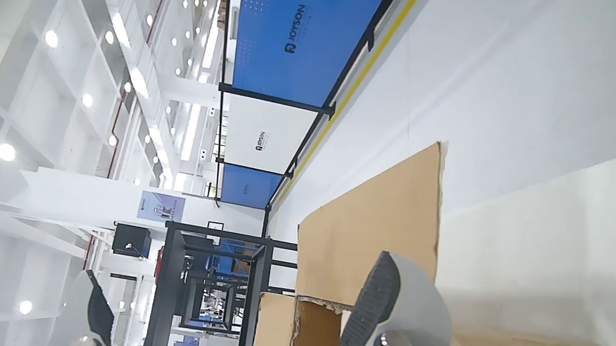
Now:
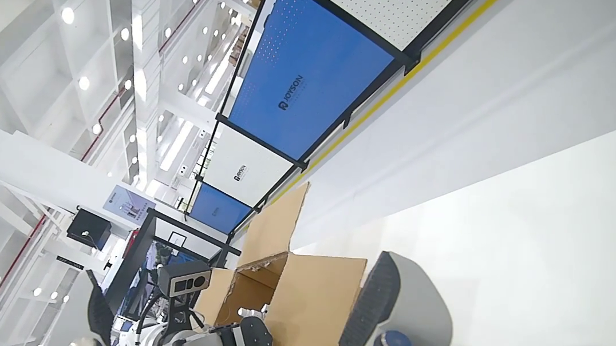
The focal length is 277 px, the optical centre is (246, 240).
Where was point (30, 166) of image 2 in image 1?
[62, 196]
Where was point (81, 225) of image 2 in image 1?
[122, 238]
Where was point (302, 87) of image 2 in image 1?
[308, 21]
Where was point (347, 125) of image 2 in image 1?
[373, 46]
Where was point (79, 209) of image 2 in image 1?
[117, 224]
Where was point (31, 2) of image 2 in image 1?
[9, 36]
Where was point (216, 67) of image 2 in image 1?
[207, 38]
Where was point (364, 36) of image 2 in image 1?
out of view
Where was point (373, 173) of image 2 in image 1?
[427, 96]
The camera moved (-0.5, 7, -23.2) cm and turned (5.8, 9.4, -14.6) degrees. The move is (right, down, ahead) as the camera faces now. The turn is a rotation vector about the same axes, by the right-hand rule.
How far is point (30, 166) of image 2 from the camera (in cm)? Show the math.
Same point in image 1: (62, 196)
Lens distortion: too large to triangulate
Depth ≈ 357.5 cm
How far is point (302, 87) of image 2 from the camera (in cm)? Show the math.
Same point in image 1: (308, 21)
Lens distortion: too large to triangulate
Depth ≈ 235.2 cm
